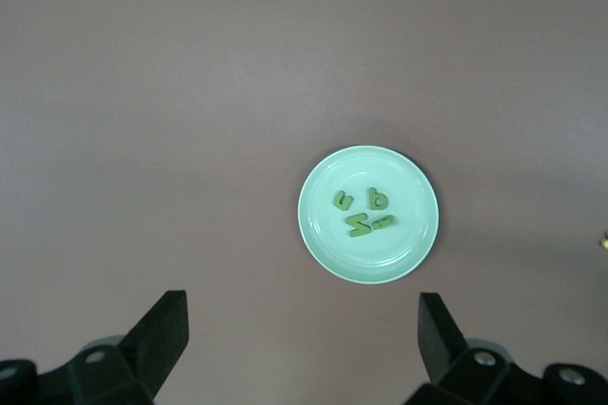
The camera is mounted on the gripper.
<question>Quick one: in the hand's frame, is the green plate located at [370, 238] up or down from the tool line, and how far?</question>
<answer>down by 80 millimeters</answer>
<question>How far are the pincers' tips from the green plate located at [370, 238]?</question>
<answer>423 millimeters</answer>
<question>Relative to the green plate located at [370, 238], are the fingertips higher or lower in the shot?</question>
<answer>lower</answer>
